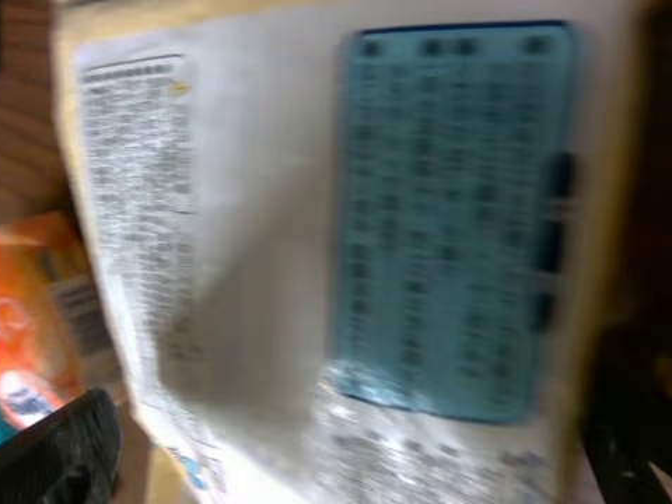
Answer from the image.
[request] if the hand moves 0.16 m straight ahead, does it still fall short of the orange packet
[reply] Nope.
[request] The gripper needs to line up with the orange packet; what side-to-side move does that take in m?
[reply] left: 0.108
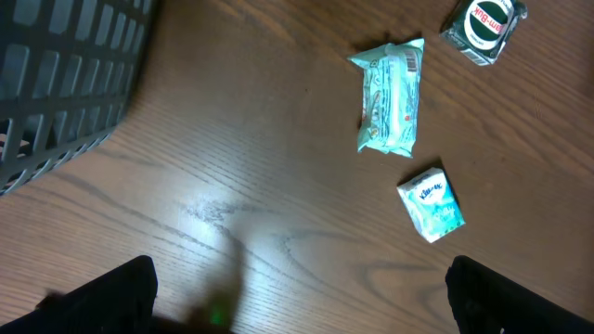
[request] if the hand moves 0.088 m straight ahead, does it still fall short of the grey basket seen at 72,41
[reply] Yep.
[request] The gripper needs to line up with the teal packet seen at 388,63; what side-to-side move does that take in m?
[reply] right: 0.089
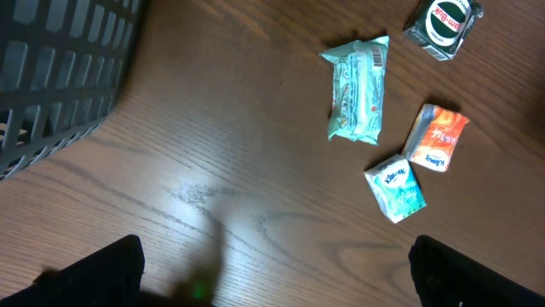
[request] if the hand moves 0.25 m straight ahead, does it still fall short of the grey basket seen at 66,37
[reply] Nope.
[request] The gripper needs to line up with the grey basket; what side-to-side move does that take in m?
[reply] left: 0.128
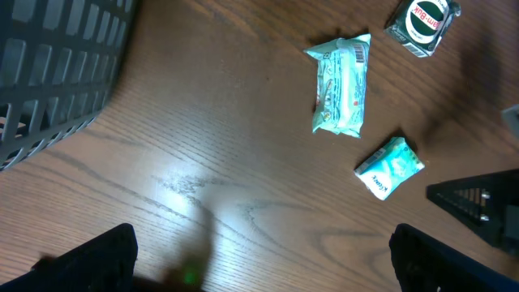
[request] if the hand moves 0.5 m straight ahead, does it still fall short of the teal packet seen at 341,55
[reply] Nope.
[request] The gripper needs to line up with the grey basket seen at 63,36; what side-to-side move does that take in m?
[reply] left: 0.128
